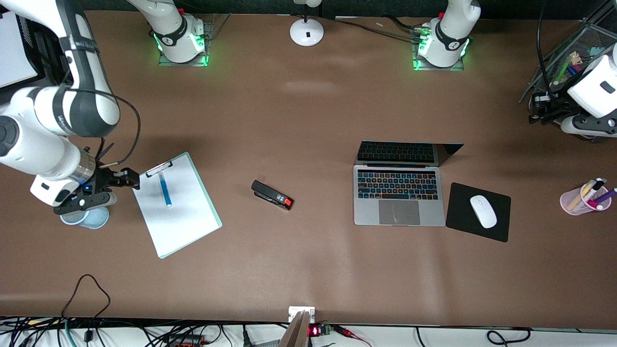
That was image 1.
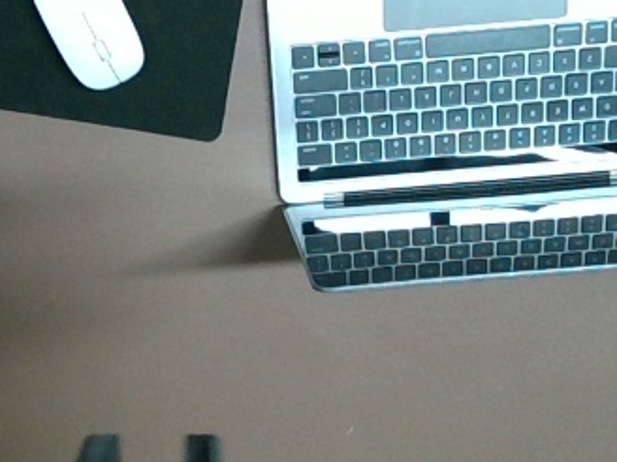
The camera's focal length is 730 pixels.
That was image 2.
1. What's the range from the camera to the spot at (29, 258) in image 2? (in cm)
55.7
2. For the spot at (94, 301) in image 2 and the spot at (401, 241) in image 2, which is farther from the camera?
spot at (94, 301) in image 2
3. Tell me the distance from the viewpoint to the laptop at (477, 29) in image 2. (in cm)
55.5
